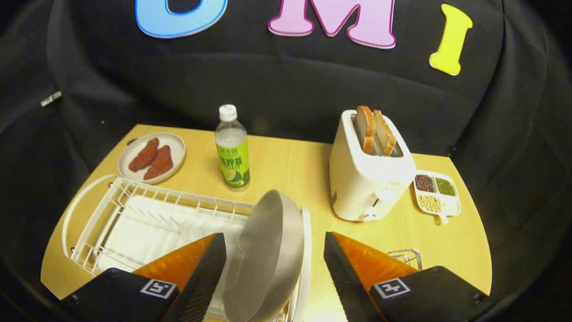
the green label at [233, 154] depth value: 14.6 in
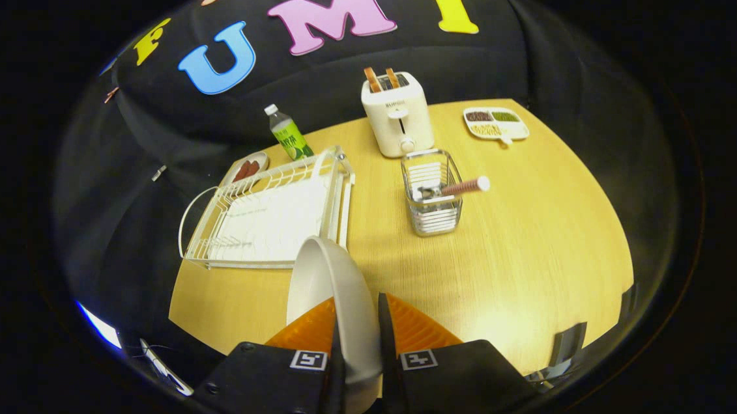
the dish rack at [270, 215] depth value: 17.6 in
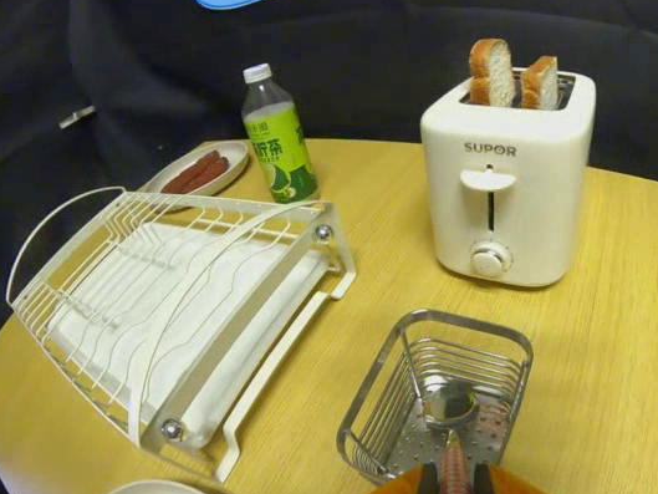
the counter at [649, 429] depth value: 7.0 in
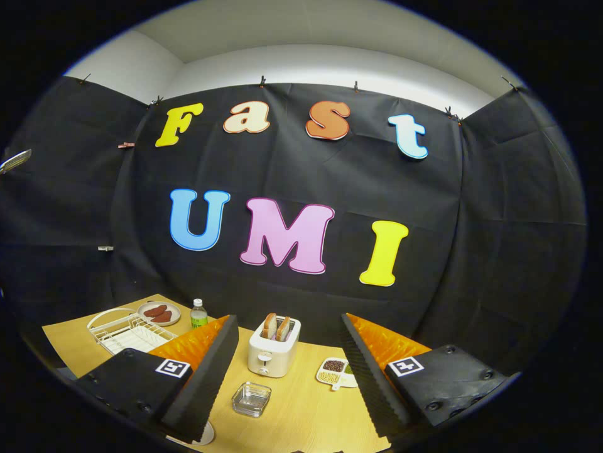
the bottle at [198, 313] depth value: 21.7 in
